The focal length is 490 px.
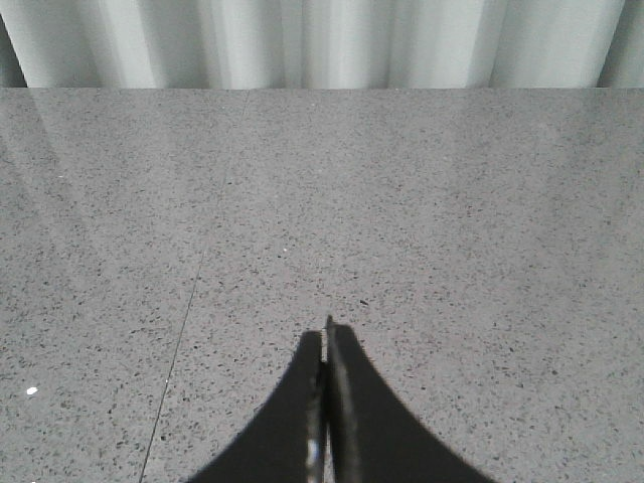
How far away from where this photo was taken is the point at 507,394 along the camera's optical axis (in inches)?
11.67

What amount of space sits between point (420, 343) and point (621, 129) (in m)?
0.39

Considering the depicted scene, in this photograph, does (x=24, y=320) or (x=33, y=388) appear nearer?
(x=33, y=388)

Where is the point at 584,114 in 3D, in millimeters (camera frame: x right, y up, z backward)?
(306, 133, -576)

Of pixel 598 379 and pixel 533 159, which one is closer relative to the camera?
pixel 598 379

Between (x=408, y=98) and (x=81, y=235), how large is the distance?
0.40m

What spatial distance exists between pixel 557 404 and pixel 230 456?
0.918 feet

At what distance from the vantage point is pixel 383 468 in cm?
6.3

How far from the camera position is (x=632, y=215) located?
0.43 m

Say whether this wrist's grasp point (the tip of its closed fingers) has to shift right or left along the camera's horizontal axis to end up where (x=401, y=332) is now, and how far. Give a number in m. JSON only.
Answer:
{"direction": "right", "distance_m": 0.052}

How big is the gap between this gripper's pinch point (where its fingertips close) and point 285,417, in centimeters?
4.0

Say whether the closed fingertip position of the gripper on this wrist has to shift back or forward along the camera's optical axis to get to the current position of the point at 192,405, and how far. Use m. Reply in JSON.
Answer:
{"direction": "forward", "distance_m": 0.174}

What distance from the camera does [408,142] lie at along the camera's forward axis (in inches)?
20.67

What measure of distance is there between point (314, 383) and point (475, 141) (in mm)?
486

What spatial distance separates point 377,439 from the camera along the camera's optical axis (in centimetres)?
7.0

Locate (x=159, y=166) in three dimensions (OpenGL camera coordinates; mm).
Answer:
(-156, 62, -486)

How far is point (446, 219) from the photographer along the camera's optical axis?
0.42 meters

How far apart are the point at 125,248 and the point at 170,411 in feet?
0.51

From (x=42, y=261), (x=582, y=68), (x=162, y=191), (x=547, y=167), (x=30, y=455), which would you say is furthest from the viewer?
(x=582, y=68)

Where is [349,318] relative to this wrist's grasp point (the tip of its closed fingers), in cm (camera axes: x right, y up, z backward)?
(1.8, -2.9, -22.3)

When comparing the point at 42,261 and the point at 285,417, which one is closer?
the point at 285,417

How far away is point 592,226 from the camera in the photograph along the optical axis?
0.42 meters

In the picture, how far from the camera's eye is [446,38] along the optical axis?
1.965 ft

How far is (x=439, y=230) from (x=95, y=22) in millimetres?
477

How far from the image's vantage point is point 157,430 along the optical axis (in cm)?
27.9

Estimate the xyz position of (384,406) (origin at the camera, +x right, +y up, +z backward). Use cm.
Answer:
(1.1, -2.8, -8.0)

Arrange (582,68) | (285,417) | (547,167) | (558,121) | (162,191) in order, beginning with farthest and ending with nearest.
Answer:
(582,68) → (558,121) → (547,167) → (162,191) → (285,417)
